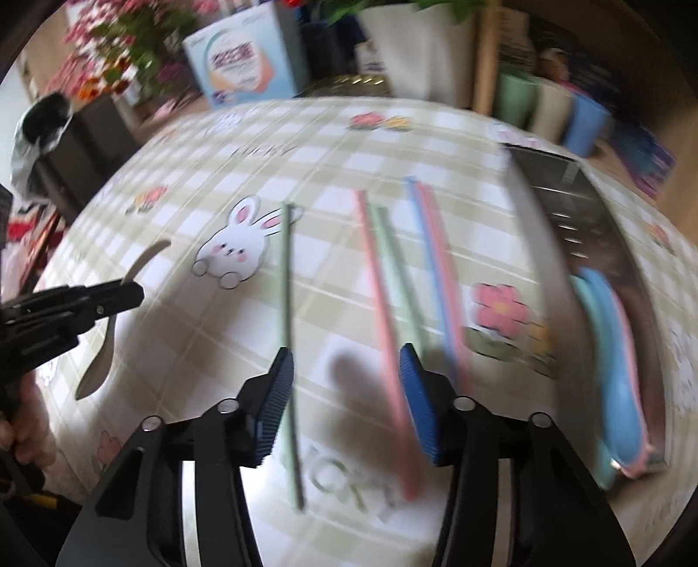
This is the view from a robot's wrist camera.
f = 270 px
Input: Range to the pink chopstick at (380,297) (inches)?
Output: Roughly 6.7 inches.
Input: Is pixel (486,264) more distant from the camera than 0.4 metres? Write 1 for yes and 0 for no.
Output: 0
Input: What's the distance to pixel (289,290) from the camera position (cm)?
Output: The camera is 18.1 centimetres from pixel (289,290).
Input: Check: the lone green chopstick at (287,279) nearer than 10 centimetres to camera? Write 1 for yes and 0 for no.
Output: 0
